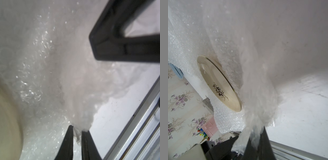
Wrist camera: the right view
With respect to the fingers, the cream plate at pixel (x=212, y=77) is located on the left.
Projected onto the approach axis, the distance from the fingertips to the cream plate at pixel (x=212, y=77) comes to 16 cm.
